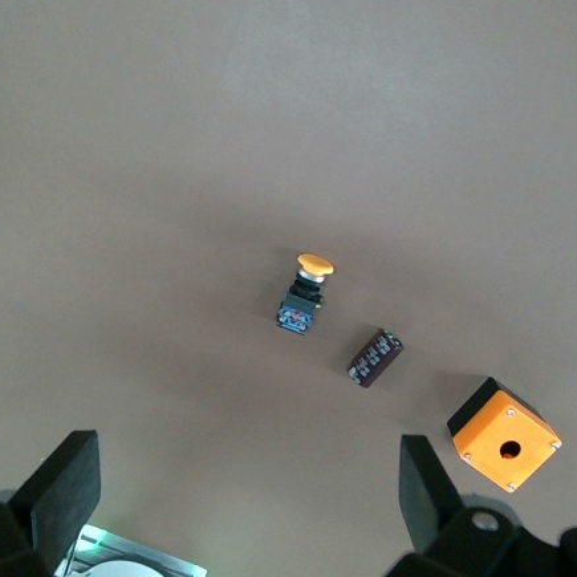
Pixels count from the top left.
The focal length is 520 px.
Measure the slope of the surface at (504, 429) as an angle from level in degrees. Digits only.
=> 4
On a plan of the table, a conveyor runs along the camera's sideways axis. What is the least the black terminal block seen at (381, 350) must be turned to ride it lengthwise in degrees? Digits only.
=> 50
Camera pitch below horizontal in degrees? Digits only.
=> 73
